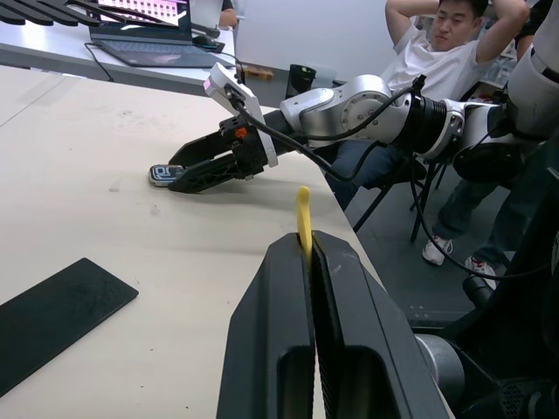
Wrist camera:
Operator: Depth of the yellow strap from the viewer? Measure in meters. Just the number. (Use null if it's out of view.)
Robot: 0.092
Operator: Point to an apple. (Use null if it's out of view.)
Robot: null
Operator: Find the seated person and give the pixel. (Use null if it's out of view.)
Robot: (436, 52)
